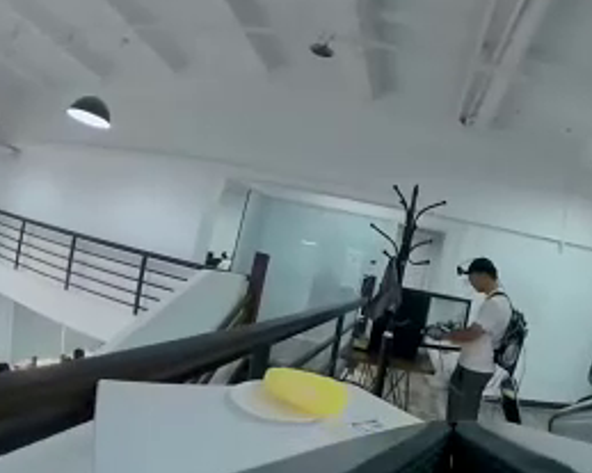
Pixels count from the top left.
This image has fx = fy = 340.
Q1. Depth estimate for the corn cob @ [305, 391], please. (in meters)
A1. 0.50 meters.

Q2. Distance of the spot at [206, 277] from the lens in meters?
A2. 3.42 meters.

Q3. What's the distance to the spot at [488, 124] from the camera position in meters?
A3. 3.54 meters.

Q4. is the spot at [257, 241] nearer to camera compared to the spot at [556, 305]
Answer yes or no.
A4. No.

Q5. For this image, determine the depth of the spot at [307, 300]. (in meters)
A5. 5.20 meters.

